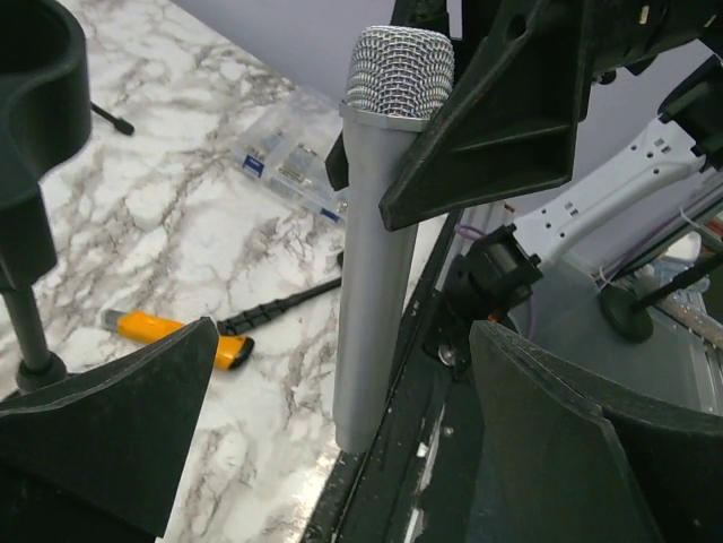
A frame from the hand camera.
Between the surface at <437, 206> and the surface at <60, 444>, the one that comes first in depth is the surface at <60, 444>.
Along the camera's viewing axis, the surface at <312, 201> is 60 cm out.
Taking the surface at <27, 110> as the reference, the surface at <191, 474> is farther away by 25 cm.
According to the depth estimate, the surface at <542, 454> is 9 cm from the camera.
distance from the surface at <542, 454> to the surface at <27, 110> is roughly 17 cm
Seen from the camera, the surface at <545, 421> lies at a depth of 9 cm.
